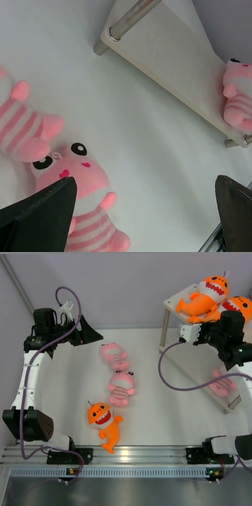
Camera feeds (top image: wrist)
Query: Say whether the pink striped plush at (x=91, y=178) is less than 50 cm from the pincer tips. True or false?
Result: true
